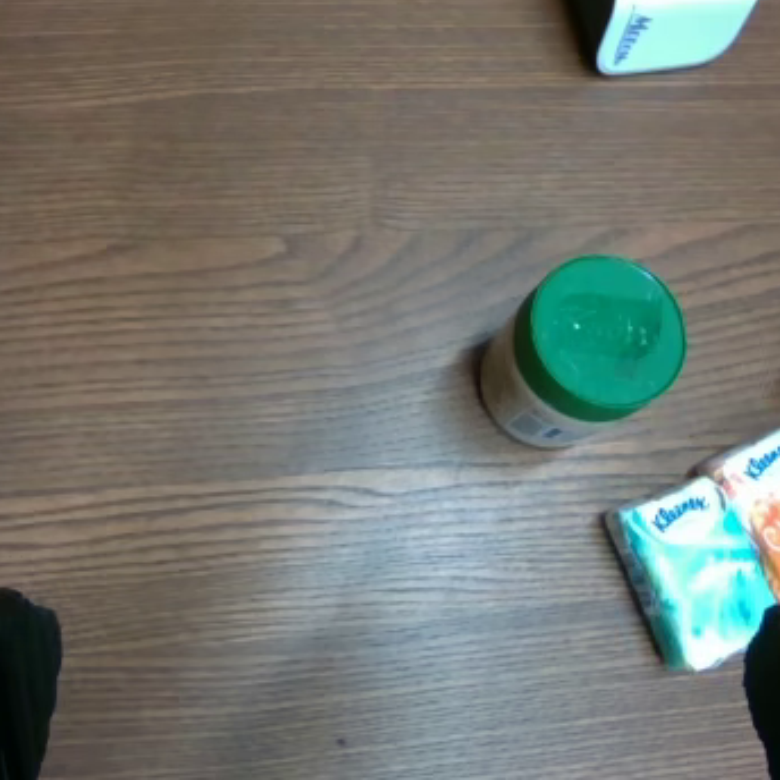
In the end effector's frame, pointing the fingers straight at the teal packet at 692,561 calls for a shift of 131mm right and 146mm down.
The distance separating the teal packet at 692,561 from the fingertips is 270mm.
